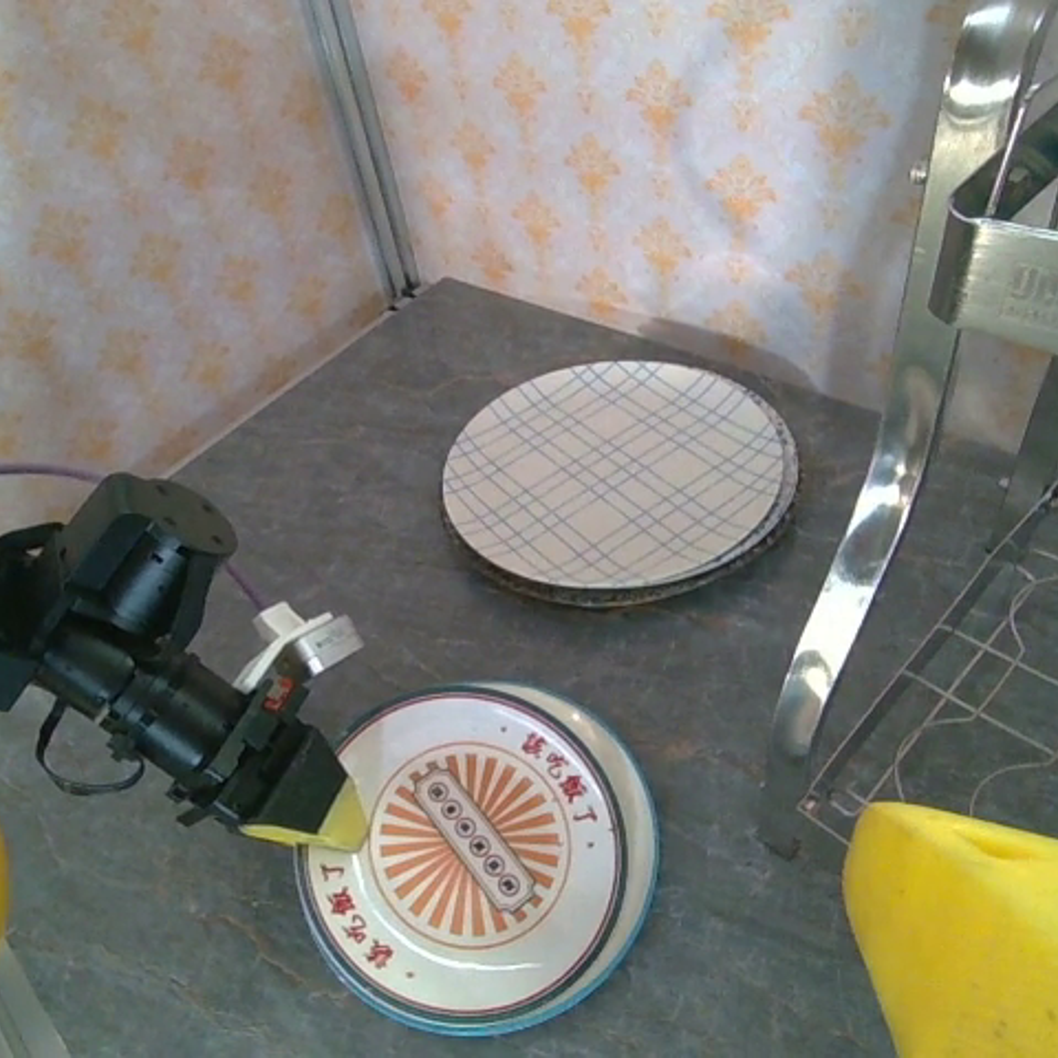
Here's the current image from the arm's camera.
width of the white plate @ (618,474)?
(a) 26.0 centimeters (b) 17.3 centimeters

(a)

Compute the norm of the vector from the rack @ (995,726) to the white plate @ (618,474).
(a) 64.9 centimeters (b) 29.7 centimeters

(b)

